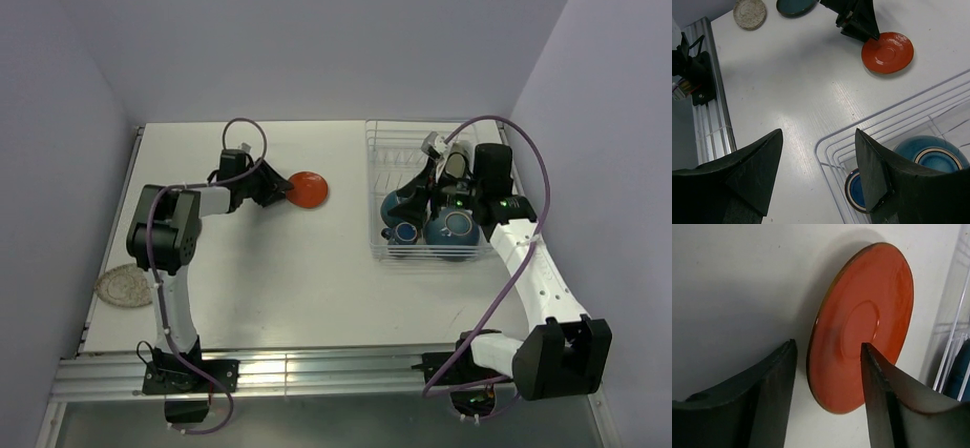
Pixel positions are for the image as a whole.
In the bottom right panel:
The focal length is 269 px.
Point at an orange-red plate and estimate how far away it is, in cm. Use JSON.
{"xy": [862, 320], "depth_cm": 18.6}
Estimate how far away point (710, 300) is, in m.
0.108
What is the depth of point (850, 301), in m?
0.166
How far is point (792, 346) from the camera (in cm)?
13.8
